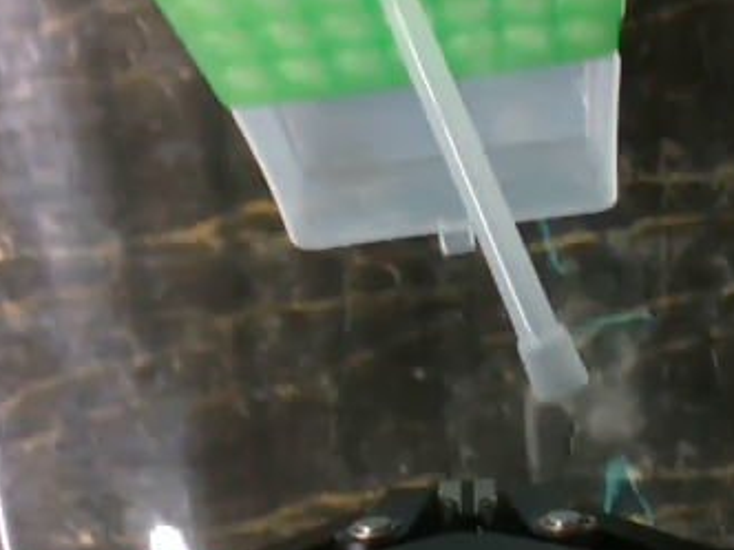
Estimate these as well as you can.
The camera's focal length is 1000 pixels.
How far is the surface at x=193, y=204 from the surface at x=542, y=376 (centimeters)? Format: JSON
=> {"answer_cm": 20.7}
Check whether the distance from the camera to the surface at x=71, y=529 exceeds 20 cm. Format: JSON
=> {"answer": true}
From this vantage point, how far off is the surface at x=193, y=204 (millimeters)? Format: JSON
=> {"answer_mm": 420}
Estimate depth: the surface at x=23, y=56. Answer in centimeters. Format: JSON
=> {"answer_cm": 40.0}
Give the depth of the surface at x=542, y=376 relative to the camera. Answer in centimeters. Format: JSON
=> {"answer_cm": 25.8}
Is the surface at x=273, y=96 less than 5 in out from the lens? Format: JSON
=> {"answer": false}
